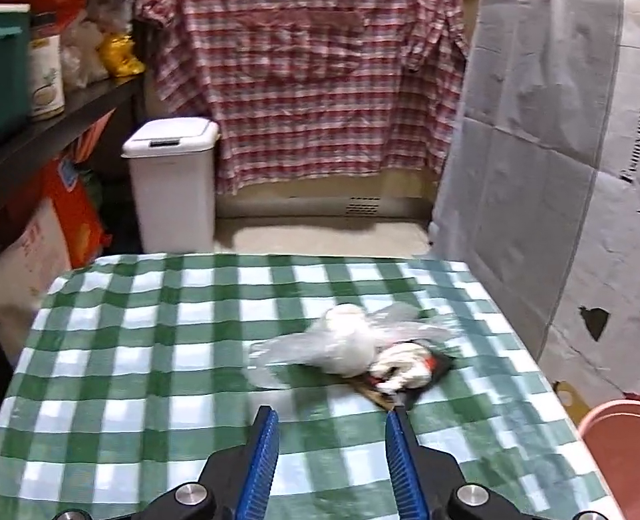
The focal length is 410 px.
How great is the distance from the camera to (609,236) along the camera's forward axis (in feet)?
1.732

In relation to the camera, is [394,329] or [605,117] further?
[605,117]

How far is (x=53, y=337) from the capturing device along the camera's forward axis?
32.1 centimetres

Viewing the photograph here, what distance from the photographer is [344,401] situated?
0.300m

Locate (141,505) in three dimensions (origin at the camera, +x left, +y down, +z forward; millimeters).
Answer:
(115, 149, 206)

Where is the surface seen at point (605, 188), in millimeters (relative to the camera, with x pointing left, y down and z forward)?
(-446, -130, 527)

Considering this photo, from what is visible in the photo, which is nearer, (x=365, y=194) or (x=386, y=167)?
(x=386, y=167)

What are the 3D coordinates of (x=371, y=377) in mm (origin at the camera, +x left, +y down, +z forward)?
(-41, 93, 314)

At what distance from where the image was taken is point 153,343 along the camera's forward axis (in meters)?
0.333

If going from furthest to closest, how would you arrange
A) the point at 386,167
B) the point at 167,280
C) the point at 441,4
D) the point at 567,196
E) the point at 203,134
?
the point at 386,167 → the point at 441,4 → the point at 203,134 → the point at 567,196 → the point at 167,280

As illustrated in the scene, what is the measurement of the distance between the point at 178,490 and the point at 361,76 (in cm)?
106.9

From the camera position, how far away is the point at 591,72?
52.3 centimetres

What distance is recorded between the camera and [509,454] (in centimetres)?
26.0

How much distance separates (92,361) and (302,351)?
191mm

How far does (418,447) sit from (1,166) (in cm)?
41.4

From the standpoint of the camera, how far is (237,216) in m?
1.197

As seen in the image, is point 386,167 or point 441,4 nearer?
point 441,4

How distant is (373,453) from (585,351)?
0.525 m

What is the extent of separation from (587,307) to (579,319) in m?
0.031

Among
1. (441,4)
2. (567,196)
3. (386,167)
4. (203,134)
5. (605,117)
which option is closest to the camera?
(605,117)

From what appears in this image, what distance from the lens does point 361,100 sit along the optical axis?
102.3 cm

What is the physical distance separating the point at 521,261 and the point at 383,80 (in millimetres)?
584

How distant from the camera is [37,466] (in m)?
0.212
